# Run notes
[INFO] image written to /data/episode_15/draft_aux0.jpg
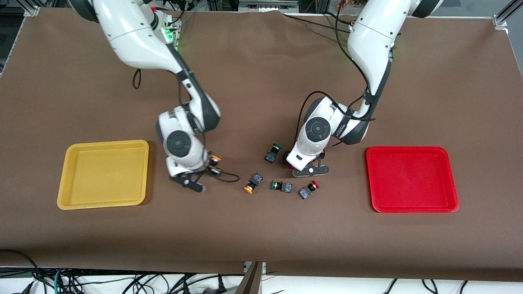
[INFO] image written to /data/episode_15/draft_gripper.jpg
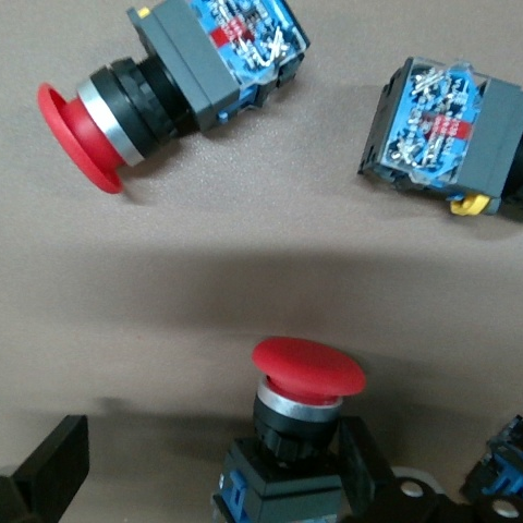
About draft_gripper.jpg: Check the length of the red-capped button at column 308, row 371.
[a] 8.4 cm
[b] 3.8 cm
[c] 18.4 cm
[b]
